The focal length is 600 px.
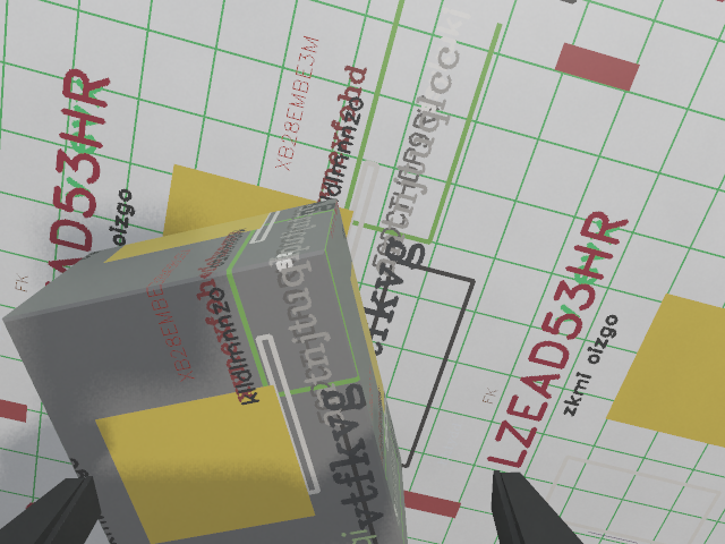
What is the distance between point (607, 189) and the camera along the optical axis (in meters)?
0.181

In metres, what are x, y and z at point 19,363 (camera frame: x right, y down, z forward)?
(-0.116, 0.031, 0.203)

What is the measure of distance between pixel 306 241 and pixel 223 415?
0.048 meters

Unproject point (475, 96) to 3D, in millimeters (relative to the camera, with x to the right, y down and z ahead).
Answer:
(32, -50, 172)

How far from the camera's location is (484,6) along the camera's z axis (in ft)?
0.536

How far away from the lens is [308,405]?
15.0 cm

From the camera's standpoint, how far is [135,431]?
15.3cm

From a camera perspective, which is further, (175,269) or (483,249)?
(483,249)

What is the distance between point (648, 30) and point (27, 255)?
19.5cm

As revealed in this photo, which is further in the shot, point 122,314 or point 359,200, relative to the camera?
point 359,200

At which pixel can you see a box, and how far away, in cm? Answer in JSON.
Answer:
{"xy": [221, 385], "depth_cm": 14.8}

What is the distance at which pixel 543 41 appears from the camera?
0.166 metres

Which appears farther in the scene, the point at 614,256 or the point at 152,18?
the point at 614,256

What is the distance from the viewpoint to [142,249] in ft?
0.577

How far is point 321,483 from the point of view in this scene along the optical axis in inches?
6.22

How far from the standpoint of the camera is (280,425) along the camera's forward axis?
0.498 feet

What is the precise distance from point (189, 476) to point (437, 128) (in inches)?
4.63

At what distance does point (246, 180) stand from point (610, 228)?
0.112 meters
